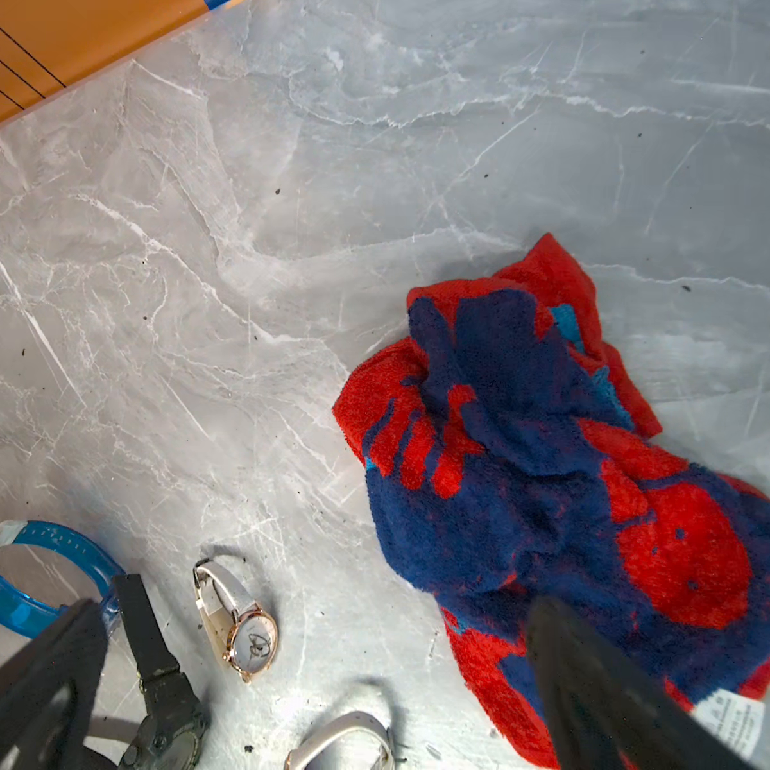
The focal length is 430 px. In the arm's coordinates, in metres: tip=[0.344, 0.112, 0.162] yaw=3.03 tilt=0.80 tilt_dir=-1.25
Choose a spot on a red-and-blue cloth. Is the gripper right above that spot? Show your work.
Red-and-blue cloth: pixel (498, 421)
Going straight down, the gripper lands at: (417, 560)
Gap right in the image ≈ 0.036 m
Gap up in the image ≈ 0.055 m
Image right, in the arm's axes = (cos(yaw), sin(yaw)) = (cos(3.03), sin(3.03)) = (-0.994, 0.111)
Image up, in the arm's axes = (-sin(yaw), cos(yaw)) = (-0.111, -0.994)
Move = gap right · image right + gap up · image up = 0.036 · (-0.994, 0.111) + 0.055 · (-0.111, -0.994) = (-0.042, -0.051) m
Target = tip + move = (0.344, 0.112) + (-0.042, -0.051) = (0.302, 0.061) m
Distance to move = √((-0.042)² + (-0.051)²) = 0.066 m
Lined up (within 0.02 m)? 0.066 ≥ 0.02, so no
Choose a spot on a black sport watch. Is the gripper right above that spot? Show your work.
Black sport watch: pixel (164, 747)
Going straight down, the gripper lands at: (417, 560)
Gap right in the image ≈ -0.140 m
Gap up in the image ≈ -0.096 m
Image right, in the arm's axes = (cos(yaw), sin(yaw)) = (cos(3.03), sin(3.03)) = (-0.994, 0.111)
Image up, in the arm's axes = (-sin(yaw), cos(yaw)) = (-0.111, -0.994)
Move = gap right · image right + gap up · image up = -0.140 · (-0.994, 0.111) + (-0.096) · (-0.111, -0.994) = (0.150, 0.080) m
Target = tip + move = (0.344, 0.112) + (0.150, 0.080) = (0.494, 0.192) m
Distance to move = √(0.150² + 0.080²) = 0.170 m
Lined up (within 0.02 m)? 0.170 ≥ 0.02, so no
